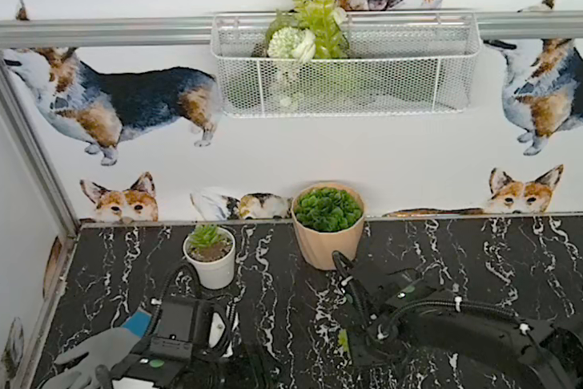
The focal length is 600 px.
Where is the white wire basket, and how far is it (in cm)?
(269, 63), 86.0 cm
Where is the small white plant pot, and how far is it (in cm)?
(212, 248), 109.2 cm
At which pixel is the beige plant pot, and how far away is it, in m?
(327, 216), 1.092 m
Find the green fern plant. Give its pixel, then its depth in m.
(313, 27), 0.842 m
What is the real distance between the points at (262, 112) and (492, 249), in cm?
54.4
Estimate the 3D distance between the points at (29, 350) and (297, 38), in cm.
74.0
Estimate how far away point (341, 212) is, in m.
1.098
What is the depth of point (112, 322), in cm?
108.3
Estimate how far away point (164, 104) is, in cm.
108.0
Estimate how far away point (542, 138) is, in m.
1.155
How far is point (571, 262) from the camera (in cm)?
117.3
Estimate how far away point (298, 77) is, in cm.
88.5
